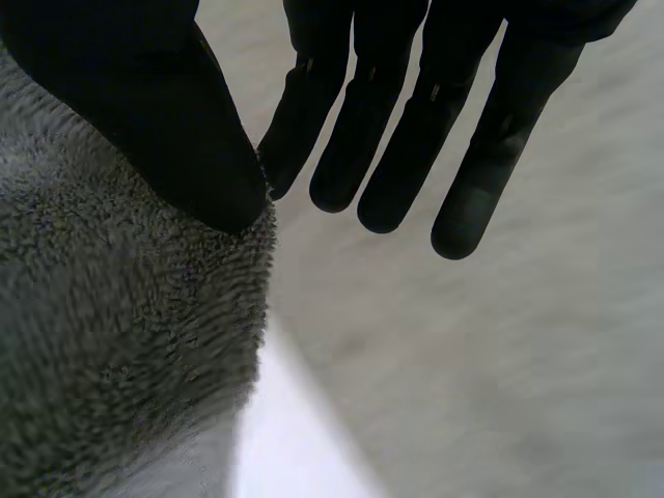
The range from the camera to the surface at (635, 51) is 42.0 cm.
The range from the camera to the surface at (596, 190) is 41.5 cm.
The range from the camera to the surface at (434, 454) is 42.1 cm.
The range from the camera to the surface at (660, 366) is 38.4 cm.
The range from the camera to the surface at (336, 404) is 45.2 cm.
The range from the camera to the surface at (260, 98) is 52.3 cm.
